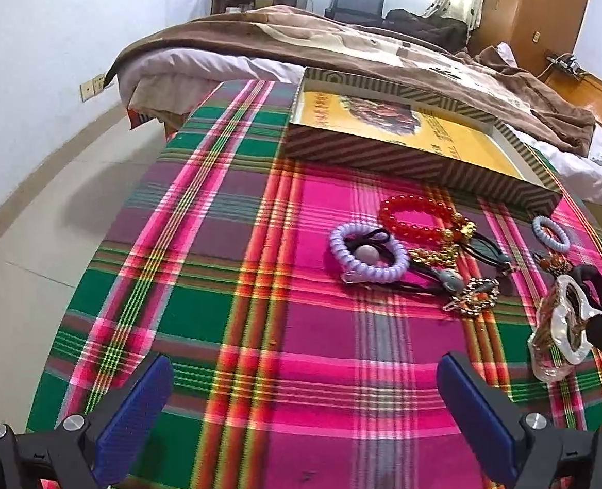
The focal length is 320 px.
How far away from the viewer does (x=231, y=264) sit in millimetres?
192

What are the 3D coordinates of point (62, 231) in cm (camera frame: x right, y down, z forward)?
(-80.7, -5.5, 85.2)

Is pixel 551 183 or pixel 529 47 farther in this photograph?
pixel 529 47

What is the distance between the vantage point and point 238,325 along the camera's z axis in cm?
16.3

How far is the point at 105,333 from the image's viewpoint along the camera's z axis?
14.6 cm

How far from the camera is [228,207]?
22.9 cm

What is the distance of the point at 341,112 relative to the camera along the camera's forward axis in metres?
0.38

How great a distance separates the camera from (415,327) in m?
0.17

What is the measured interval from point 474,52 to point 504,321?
281.9cm

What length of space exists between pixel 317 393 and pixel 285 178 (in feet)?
0.58

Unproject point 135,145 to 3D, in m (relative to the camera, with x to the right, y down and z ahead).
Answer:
(-0.741, -0.451, 1.234)

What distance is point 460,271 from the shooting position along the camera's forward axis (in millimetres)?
214

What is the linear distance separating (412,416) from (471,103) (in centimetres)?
95.6

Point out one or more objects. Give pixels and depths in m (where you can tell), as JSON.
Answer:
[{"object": "floor", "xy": [39, 235], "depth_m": 0.825}, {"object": "purple coil tie", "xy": [369, 256]}, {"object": "plaid cloth", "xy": [258, 365], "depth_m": 0.149}]

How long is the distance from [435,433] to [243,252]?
6.13 inches

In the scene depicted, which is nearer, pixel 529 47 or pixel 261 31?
pixel 261 31

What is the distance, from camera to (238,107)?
365 millimetres

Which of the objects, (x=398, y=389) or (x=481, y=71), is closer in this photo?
(x=398, y=389)
